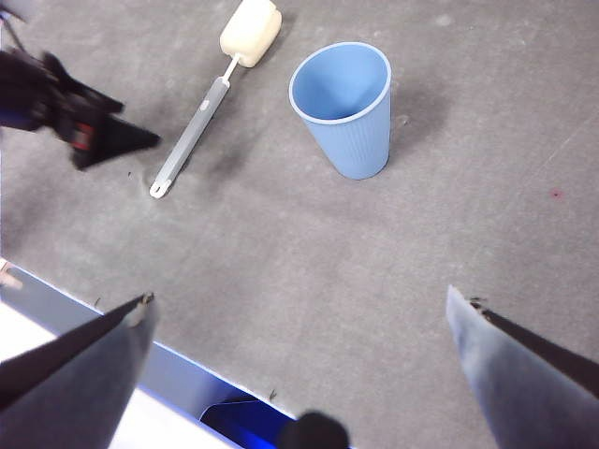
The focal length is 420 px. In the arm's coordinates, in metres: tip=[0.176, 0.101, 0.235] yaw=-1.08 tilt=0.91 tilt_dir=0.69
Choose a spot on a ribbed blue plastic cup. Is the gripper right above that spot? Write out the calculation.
Ribbed blue plastic cup: pixel (340, 95)
Where the gripper would land: (377, 399)
Error right in the image ~ -0.007 m
Error up in the image ~ 0.256 m
Image right, in the arm's axes = (cos(yaw), sin(yaw)) = (cos(-1.08), sin(-1.08)) = (0.471, -0.882)
Image up, in the arm's axes = (-sin(yaw), cos(yaw)) = (0.882, 0.471)
Move = error right * image right + error up * image up = -0.007 * (0.471, -0.882) + 0.256 * (0.882, 0.471) = (0.222, 0.127) m
Goal = tip + move = (0.176, 0.101) + (0.222, 0.127) = (0.398, 0.228) m
Distance to move = sqrt(0.222**2 + 0.127**2) = 0.256 m
Lined up (within 0.02 m)? 0.256 >= 0.02, so no
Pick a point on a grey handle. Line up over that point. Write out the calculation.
Grey handle: pixel (215, 95)
Where the gripper would land: (377, 399)
Error right in the image ~ -0.163 m
Error up in the image ~ 0.339 m
Image right, in the arm's axes = (cos(yaw), sin(yaw)) = (cos(-1.08), sin(-1.08)) = (0.471, -0.882)
Image up, in the arm's axes = (-sin(yaw), cos(yaw)) = (0.882, 0.471)
Move = error right * image right + error up * image up = -0.163 * (0.471, -0.882) + 0.339 * (0.882, 0.471) = (0.222, 0.303) m
Goal = tip + move = (0.176, 0.101) + (0.222, 0.303) = (0.398, 0.404) m
Distance to move = sqrt(0.222**2 + 0.303**2) = 0.376 m
Already lined up (within 0.02 m)? 0.376 >= 0.02, so no
